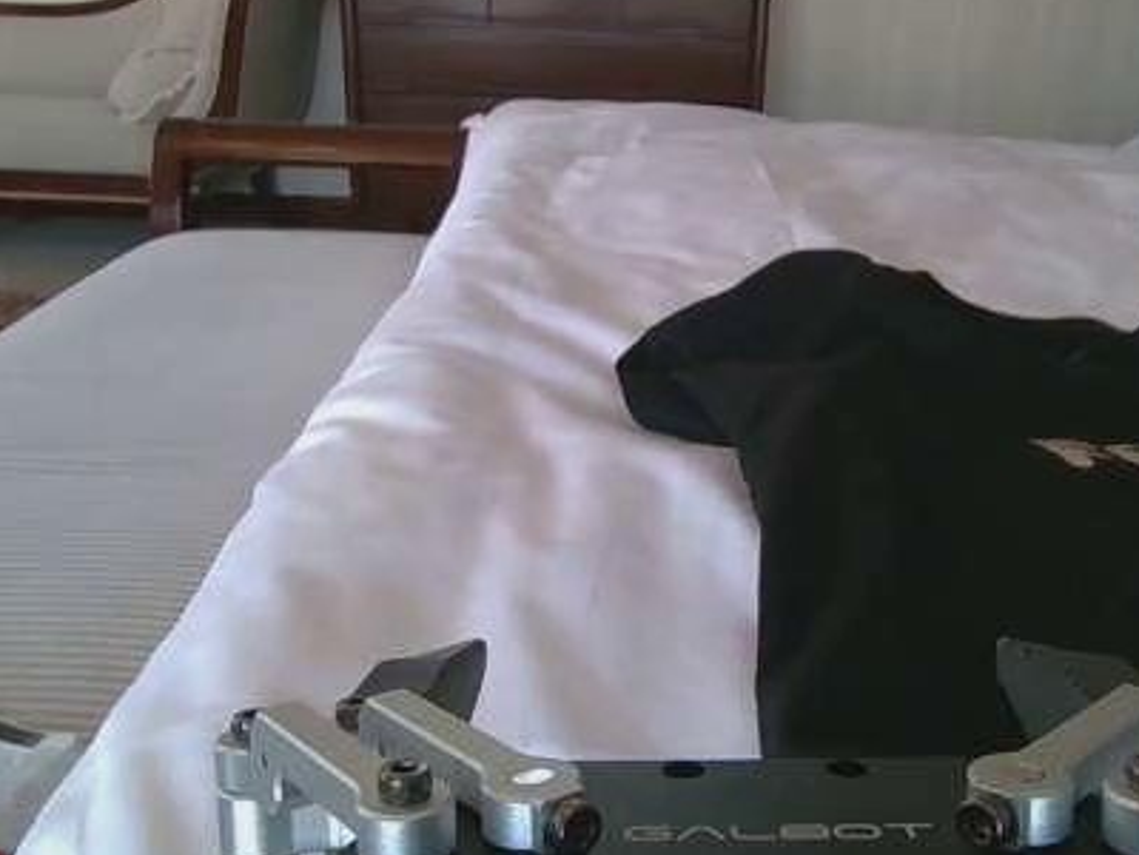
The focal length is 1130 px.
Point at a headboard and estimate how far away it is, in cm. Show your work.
Position in the image: (459, 27)
Opposite edges: (343, 30), (765, 40)
Size in the image = √((765 − 343)² + (40 − 30)²) = 422 px
Actual size ≈ 113.2 cm
Depth = focal length × actual size / size in the image = 1130 × 113.2 / 422 = 303.1 cm
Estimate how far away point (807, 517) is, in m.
0.41
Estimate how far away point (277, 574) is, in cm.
39.5
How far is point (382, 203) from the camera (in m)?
3.09
